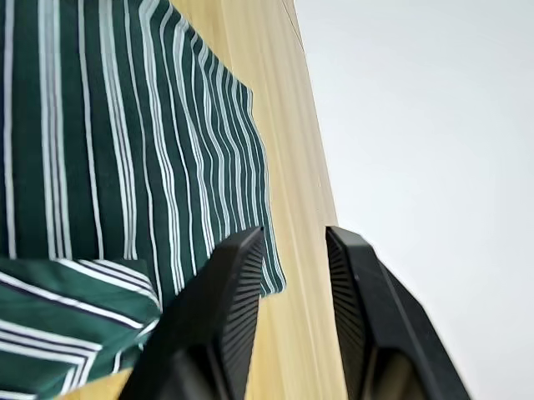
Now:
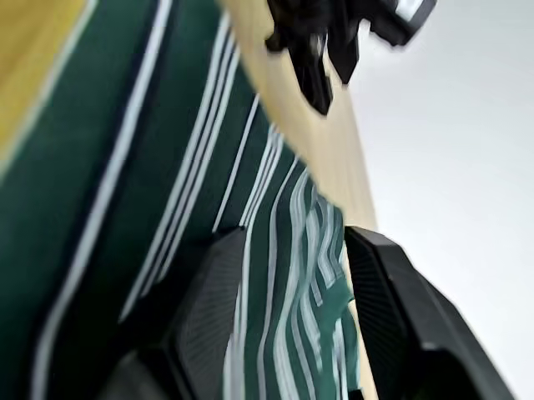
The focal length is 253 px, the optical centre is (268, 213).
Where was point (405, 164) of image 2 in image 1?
[331, 44]
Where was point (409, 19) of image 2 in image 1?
out of view
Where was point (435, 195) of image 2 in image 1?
[354, 71]
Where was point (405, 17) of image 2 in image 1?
out of view
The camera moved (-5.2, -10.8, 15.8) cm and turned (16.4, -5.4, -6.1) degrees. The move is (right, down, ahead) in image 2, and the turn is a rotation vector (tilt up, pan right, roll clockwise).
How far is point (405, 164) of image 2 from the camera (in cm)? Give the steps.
Same point in image 1: (331, 44)
Lens distortion: small
Without the rotation = (331, 44) rotated by (-16.4, 5.4, 6.1) degrees = (360, 138)
Disparity in x = 360 - 405 = -45 px
Pixels from centre = 360 - 268 = 92 px
Depth = (focal length * move right - pixels from centre * move ahead) / disparity = (253 * (-5.2) - 92 * 15.8) / (-45) = (-1315.6 - 1453.6) / (-45) = -2769.2 / (-45) = 61.5 cm
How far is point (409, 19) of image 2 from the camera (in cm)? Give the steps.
Same point in image 1: out of view, so can't triangulate
Estimated depth ≈ 15.6 cm
